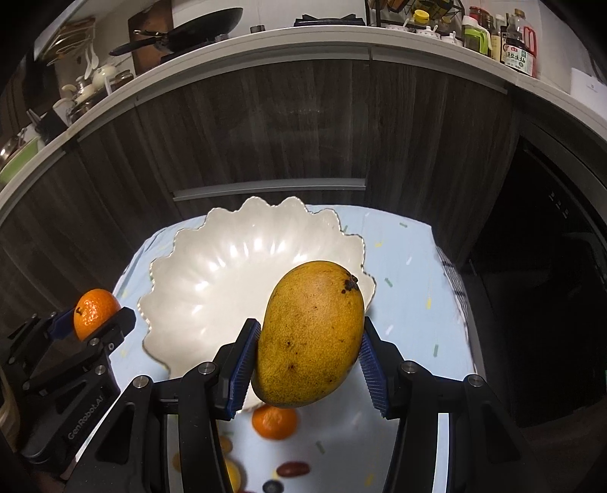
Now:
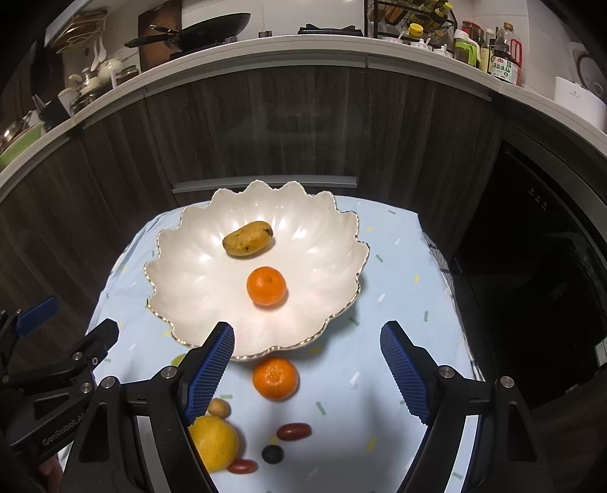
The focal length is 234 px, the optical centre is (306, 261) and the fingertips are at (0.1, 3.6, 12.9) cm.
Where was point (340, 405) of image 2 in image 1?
[341, 444]
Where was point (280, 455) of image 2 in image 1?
[281, 488]
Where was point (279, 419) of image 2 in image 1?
[279, 457]
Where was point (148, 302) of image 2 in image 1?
[143, 341]
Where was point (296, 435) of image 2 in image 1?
[295, 473]
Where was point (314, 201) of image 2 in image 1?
[316, 221]
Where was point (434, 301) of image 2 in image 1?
[447, 330]
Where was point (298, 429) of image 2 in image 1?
[297, 468]
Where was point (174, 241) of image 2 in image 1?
[169, 269]
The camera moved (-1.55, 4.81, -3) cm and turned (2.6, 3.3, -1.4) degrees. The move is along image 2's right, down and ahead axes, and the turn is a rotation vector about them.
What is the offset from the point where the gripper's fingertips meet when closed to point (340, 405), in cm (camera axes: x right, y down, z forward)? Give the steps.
In image 1: (341, 444)
Lens distortion: too large to triangulate
Estimated depth ≈ 20.5 cm
Right of the camera ≈ 3.5 cm
Down from the camera ≈ 14.7 cm
From the fingertips = (right, down, depth) − fingertips = (3.5, 14.7, 20.5) − (0.1, 3.6, 12.9) = (3.4, 11.1, 7.6) cm
Between the fingers? no
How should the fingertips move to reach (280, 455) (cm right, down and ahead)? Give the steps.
In image 1: (281, 488)
Lens distortion: too large to triangulate
Estimated depth ≈ 16.3 cm
Right of the camera ≈ -2.5 cm
Down from the camera ≈ 18.3 cm
From the fingertips = (right, down, depth) − fingertips = (-2.5, 18.3, 16.3) − (0.1, 3.6, 12.9) = (-2.6, 14.7, 3.4) cm
Between the fingers? no
